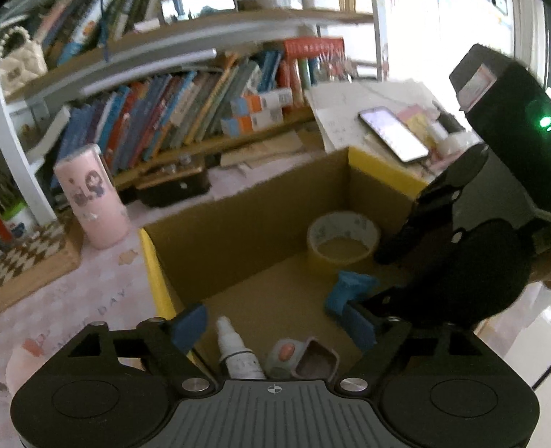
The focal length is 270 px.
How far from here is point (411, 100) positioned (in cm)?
51.3

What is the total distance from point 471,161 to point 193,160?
443mm

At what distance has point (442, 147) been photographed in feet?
1.41

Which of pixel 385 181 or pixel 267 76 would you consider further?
pixel 267 76

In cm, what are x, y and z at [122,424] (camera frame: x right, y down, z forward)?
(-3.3, 4.2, 3.9)

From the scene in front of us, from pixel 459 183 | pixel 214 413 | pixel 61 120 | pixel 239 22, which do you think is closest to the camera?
pixel 214 413

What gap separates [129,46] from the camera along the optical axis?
38.2cm

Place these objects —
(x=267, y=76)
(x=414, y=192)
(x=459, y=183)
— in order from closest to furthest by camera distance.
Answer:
(x=459, y=183) → (x=414, y=192) → (x=267, y=76)

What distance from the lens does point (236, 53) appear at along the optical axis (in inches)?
21.18

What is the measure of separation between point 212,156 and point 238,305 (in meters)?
0.40

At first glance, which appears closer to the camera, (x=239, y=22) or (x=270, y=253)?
(x=270, y=253)

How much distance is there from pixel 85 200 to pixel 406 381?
0.44 m

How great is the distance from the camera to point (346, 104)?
1.721 feet

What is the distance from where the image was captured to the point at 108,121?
1.553 ft

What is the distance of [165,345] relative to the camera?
0.251ft

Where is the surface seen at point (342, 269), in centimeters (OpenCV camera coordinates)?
(6.6, 4.4, 25.7)

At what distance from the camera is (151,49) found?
0.47 m

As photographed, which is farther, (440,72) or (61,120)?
(440,72)

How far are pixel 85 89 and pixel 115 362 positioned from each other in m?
0.55

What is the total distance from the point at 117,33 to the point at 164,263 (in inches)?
20.21

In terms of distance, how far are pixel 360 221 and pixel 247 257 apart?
137mm

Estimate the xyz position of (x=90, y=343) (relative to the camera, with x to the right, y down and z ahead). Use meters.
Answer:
(-0.064, 0.040, 0.070)

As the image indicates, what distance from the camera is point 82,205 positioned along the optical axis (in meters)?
0.34
